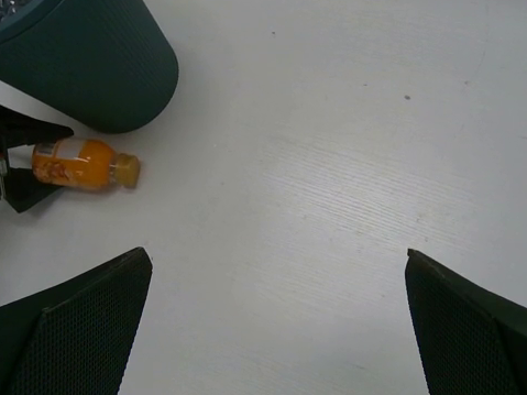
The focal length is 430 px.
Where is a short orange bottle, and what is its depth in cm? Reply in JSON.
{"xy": [87, 164], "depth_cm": 53.3}
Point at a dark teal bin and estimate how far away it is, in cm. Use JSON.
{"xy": [85, 48], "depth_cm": 42.4}
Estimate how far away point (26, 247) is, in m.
0.580
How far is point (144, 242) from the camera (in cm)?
55.0
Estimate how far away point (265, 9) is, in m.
0.607
